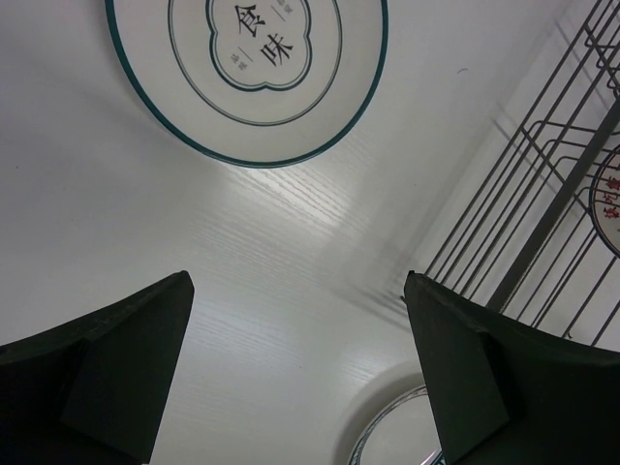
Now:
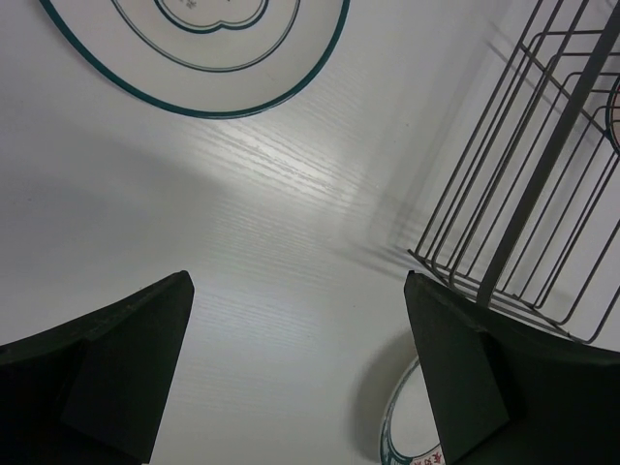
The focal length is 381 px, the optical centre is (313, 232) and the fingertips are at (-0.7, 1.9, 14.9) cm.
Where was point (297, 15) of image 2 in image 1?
[331, 84]
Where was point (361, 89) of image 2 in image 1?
[379, 151]
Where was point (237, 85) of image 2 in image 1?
[271, 138]
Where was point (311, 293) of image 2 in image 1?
[307, 327]
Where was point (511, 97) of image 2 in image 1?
[512, 170]
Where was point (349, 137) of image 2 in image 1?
[361, 190]
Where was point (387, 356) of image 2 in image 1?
[368, 398]
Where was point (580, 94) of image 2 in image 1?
[575, 178]
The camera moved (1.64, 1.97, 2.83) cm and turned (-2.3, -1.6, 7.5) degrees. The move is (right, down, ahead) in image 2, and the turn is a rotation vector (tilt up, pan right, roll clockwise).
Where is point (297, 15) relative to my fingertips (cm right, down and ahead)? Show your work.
In image 1: (331, 84)
Lens distortion: small
Corrected for the turn = (331, 84) rotated by (2.3, 1.6, -7.5) degrees = (321, 64)
Parallax in y = 64 − 15 = 49 px
Pixels from centre = 64 − 232 = -168 px
Depth = (focal length × move down − pixels from centre × move ahead) ÷ parallax = (381 × 1.97 − (-168) × 2.83) ÷ 49 = (750.57 − (-475.44)) ÷ 49 = 1226.01 ÷ 49 = 25.0 cm
Right of the camera ≈ -1.1 cm
Down from the camera ≈ -14.4 cm
Offset = (right, down, depth) − fingertips = (-1.1, -14.4, 25.0) − (-0.7, 1.9, 14.9) = (-0.4, -16.3, 10.1) cm
If I closed now, would that point be between the fingertips? no
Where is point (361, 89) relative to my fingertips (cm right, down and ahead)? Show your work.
In image 1: (379, 151)
Lens distortion: small
Corrected for the turn = (379, 151) rotated by (2.3, 1.6, -7.5) degrees = (378, 126)
Parallax in y = 126 − 89 = 37 px
Pixels from centre = 126 − 232 = -106 px
Depth = (focal length × move down − pixels from centre × move ahead) ÷ parallax = (381 × 1.97 − (-106) × 2.83) ÷ 37 = (750.57 − (-299.98)) ÷ 37 = 1050.55 ÷ 37 = 28.4 cm
Right of the camera = (x − centre x) × depth ÷ focal length = (361 − 313) × 28.4 ÷ 381 = 3.6 cm
Down from the camera = (y − centre y) × depth ÷ focal length = (89 − 232) × 28.4 ÷ 381 = -10.7 cm
Offset = (right, down, depth) − fingertips = (3.6, -10.7, 28.4) − (-0.7, 1.9, 14.9) = (4.3, -12.6, 13.5) cm
If I closed now, would that point be between the fingertips? no
